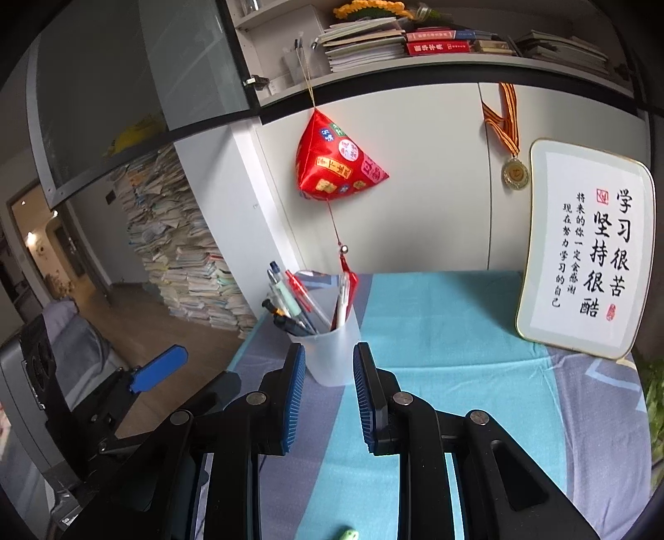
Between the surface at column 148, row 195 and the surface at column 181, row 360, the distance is 1.06 meters.
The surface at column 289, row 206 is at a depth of 0.65 meters.
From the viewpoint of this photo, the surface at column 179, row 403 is 0.94 meters away.
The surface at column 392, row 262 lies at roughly 0.65 meters from the camera.
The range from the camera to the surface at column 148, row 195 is 0.87 meters.
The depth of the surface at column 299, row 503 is 0.17 meters.
